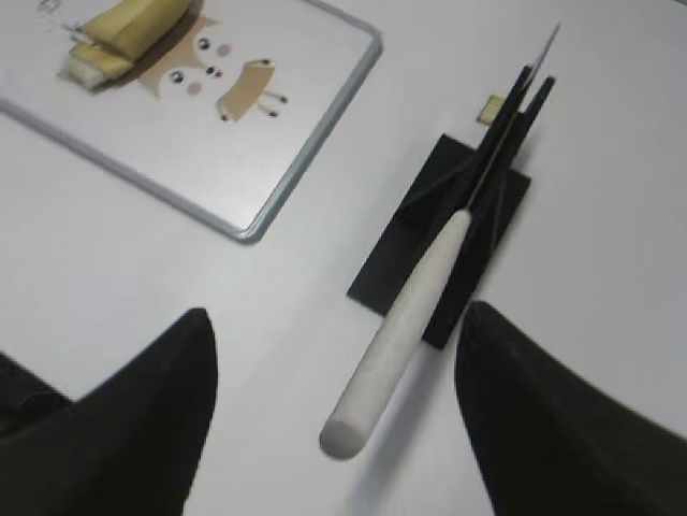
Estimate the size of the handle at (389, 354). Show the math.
Real size ≈ 13.6 cm
Endpoints: (332, 457), (468, 213)
Size in the image = √((468 − 332)² + (457 − 213)²) = 279 px
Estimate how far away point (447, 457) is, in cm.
36.2
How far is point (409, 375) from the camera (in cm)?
37.6
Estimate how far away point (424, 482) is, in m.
0.357
